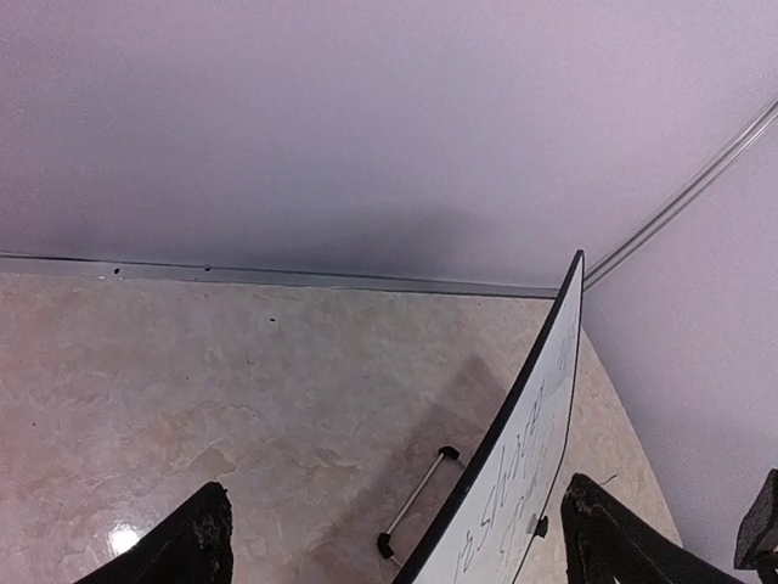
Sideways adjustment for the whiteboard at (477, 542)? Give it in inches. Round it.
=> right by 2
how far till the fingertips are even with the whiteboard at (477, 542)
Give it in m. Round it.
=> 0.06
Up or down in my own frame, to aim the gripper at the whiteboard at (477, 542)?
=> down
